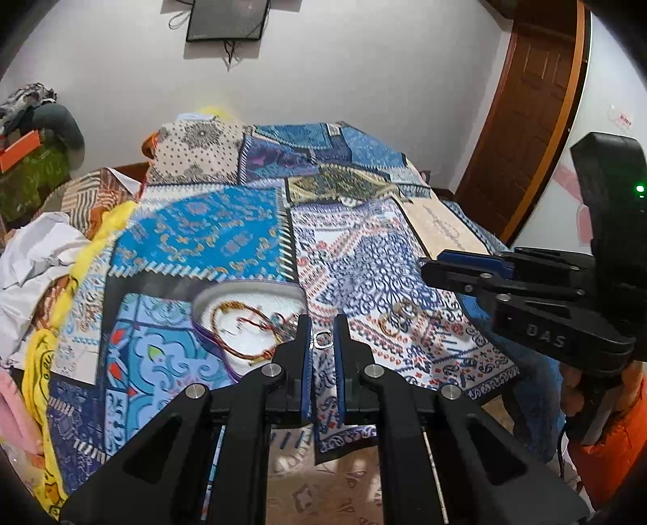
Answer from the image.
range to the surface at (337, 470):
4 inches
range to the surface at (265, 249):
11 inches
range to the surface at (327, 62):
43 inches
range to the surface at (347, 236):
13 inches
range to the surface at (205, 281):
9 inches
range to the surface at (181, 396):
2 inches
